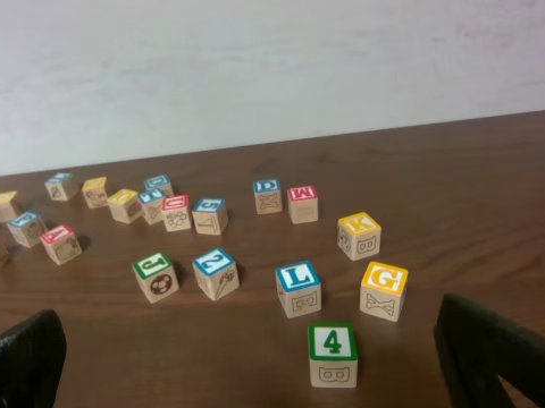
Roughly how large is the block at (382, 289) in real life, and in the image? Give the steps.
Physical size: about 4.0 cm
Opposite edges: (376, 315), (389, 265)
Size in the image = sqrt((389 - 376)^2 + (315 - 265)^2) = 52 px
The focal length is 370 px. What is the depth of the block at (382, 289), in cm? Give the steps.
Depth = focal length * physical size / size in the image = 370 * 4.0 / 52 = 28.5 cm
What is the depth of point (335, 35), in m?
0.540
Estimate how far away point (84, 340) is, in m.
0.313
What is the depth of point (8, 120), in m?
0.603
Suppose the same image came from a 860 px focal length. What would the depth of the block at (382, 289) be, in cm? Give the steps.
Depth = focal length * physical size / size in the image = 860 * 4.0 / 52 = 66.2 cm
